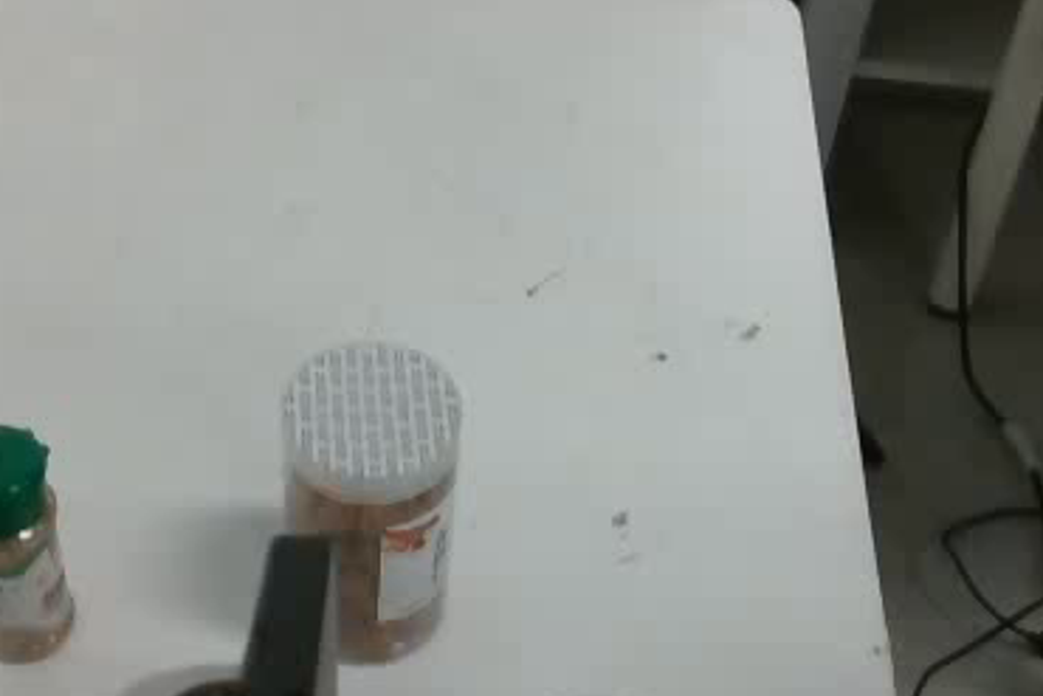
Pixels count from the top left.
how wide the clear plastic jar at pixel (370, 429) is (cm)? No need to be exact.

Approximately 6 cm.

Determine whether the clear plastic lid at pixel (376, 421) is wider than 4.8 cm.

Yes.

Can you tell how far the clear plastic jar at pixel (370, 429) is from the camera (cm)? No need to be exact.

Approximately 59 cm.

